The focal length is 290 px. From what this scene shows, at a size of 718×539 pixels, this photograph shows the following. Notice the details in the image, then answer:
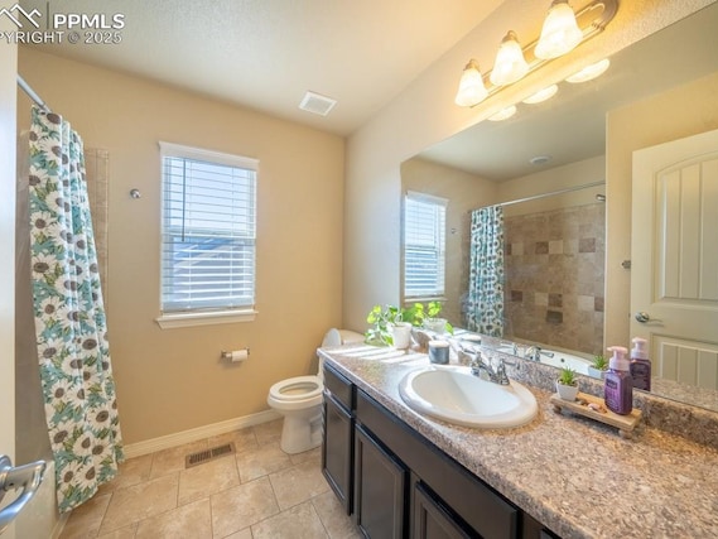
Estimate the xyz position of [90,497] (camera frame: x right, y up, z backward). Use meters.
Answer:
(-1.38, -1.17, -1.55)

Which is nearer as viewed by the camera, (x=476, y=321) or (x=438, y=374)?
(x=438, y=374)

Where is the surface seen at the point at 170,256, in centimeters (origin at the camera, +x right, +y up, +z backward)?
(-129, 9, -205)

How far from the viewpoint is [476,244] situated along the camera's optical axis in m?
1.49

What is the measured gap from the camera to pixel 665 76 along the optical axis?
0.85 m

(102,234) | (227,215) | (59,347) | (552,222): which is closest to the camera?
(552,222)

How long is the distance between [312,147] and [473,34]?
146 centimetres

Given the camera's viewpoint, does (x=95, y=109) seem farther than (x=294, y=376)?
No

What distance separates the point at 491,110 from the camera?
1330 mm

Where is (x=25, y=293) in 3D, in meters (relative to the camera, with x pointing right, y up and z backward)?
(-1.57, -0.11, -1.43)

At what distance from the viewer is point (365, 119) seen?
2.31 metres

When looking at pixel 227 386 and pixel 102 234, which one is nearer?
pixel 102 234

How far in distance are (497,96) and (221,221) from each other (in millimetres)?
1929

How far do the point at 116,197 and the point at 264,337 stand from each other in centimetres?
134

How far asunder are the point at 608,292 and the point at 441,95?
132 cm

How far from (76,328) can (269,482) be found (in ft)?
4.31

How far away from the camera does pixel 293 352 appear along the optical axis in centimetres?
247

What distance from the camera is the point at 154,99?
77.8 inches

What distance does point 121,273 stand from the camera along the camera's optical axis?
1.91m

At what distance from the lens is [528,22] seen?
1.18 m

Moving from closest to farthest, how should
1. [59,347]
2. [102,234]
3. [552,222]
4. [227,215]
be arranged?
[552,222]
[59,347]
[102,234]
[227,215]

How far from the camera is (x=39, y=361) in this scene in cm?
136

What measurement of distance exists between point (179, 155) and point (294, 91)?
91 cm
